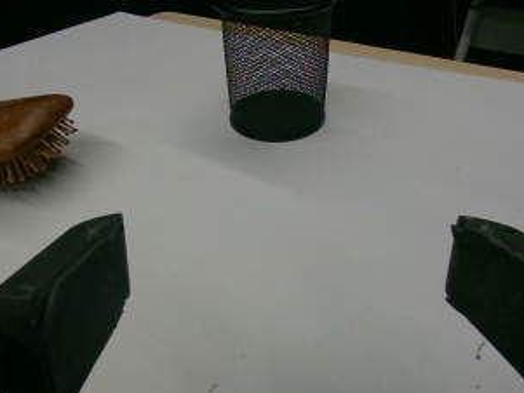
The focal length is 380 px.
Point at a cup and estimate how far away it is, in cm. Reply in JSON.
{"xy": [275, 30], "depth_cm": 24.9}
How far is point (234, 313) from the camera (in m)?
0.189
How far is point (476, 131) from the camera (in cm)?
30.2
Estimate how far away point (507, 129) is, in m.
0.301
